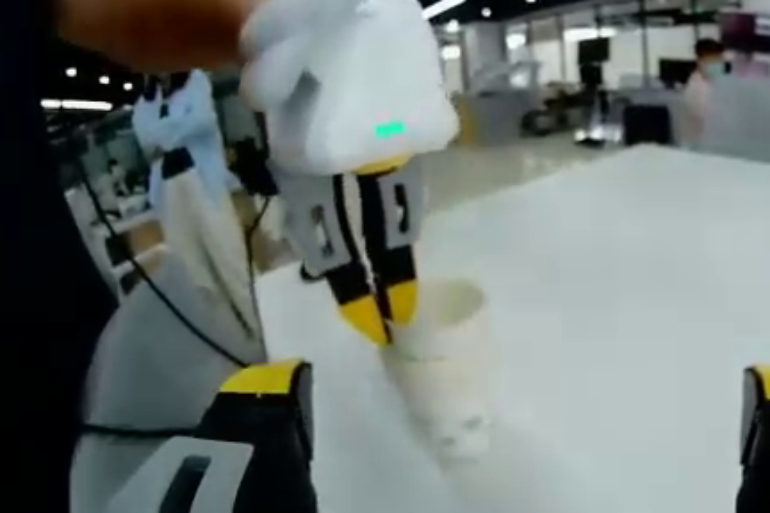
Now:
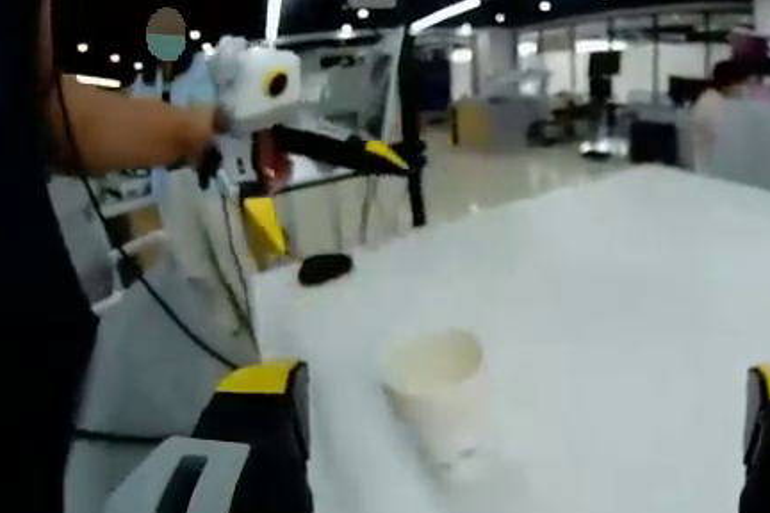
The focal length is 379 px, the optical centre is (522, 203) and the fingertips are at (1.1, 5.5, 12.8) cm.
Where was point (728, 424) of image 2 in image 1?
[729, 407]
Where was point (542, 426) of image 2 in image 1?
[547, 407]
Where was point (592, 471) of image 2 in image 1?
[598, 451]
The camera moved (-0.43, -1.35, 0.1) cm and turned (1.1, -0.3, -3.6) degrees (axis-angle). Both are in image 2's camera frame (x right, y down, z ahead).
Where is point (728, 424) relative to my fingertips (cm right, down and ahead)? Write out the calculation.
Match in image 1: (729, 407)
Lens distortion: too large to triangulate
Depth ≈ 26.0 cm
Right of the camera ≈ 18.5 cm
Down from the camera ≈ 19.9 cm
From the fingertips = (right, down, depth) - fingertips = (18.5, 19.9, 26.0) - (1.1, 5.5, 12.8) = (17.4, 14.4, 13.2) cm
Between the fingers? no
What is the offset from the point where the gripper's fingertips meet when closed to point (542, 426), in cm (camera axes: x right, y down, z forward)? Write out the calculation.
Match in image 1: (547, 407)
Lens distortion: too large to triangulate
Depth ≈ 28.7 cm
Right of the camera ≈ 1.7 cm
Down from the camera ≈ 19.4 cm
From the fingertips = (right, down, depth) - fingertips = (1.7, 19.4, 28.7) - (1.1, 5.5, 12.8) = (0.6, 13.9, 15.9) cm
Between the fingers? no
